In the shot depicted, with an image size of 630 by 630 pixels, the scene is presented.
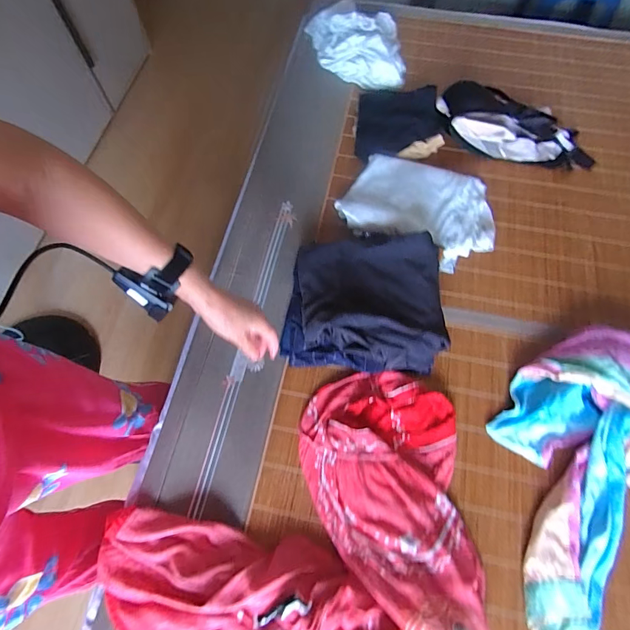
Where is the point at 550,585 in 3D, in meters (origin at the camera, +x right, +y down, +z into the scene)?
(0.322, 0.369, 0.530)

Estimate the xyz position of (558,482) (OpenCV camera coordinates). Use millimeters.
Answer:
(368, 252, 586)

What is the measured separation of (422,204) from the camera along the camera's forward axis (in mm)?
757

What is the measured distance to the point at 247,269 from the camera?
74.1 cm

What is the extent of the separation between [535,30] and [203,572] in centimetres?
143.5

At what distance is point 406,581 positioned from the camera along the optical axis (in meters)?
0.508

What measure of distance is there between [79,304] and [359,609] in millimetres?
1437

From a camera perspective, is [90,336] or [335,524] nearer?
[335,524]

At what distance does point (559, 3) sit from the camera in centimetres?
151.0

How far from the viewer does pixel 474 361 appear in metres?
0.673

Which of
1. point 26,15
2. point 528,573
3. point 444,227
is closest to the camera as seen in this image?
point 528,573

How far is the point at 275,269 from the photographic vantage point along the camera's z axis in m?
0.758

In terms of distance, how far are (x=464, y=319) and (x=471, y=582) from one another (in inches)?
15.78

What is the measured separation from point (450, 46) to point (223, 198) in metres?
1.066

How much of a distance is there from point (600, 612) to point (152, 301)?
0.716 metres

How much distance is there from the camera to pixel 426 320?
60.7 cm

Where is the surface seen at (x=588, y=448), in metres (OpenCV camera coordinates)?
(0.414, 0.203, 0.588)

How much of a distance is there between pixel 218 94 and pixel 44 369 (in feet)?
6.189

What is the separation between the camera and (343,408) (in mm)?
629

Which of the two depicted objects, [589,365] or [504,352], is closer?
[589,365]

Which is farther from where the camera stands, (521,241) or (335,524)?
(521,241)

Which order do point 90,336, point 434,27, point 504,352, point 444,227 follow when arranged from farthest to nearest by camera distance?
point 90,336, point 434,27, point 444,227, point 504,352

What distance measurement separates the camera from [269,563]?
53.3 cm
